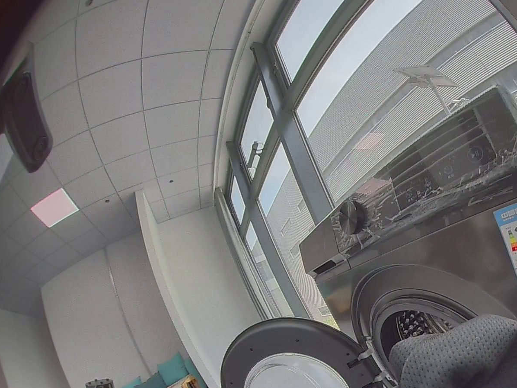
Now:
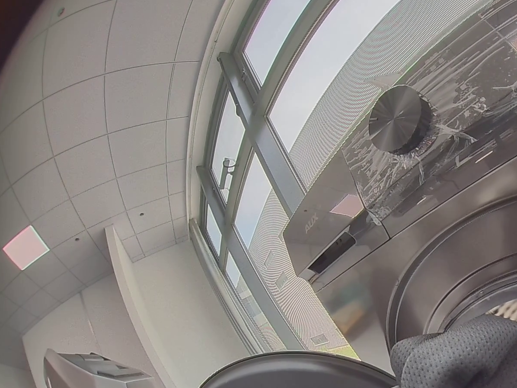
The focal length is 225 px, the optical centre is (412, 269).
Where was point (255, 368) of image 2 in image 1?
[276, 324]
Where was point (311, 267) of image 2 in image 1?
[313, 270]
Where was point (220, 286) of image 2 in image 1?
[238, 252]
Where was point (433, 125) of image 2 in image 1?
[364, 225]
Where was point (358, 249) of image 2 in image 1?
[336, 269]
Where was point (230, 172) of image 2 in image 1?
[258, 154]
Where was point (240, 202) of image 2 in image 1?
[264, 181]
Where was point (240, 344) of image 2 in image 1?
[251, 305]
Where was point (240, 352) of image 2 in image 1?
[251, 312]
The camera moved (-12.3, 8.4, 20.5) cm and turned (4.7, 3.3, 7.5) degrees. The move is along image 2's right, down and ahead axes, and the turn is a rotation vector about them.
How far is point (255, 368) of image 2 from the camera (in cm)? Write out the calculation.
Same point in image 1: (276, 324)
Lens distortion: too large to triangulate
Estimated depth ≈ 24.7 cm
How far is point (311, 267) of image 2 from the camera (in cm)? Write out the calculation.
Same point in image 1: (313, 270)
Lens distortion: too large to triangulate
Estimated depth ≈ 32.2 cm
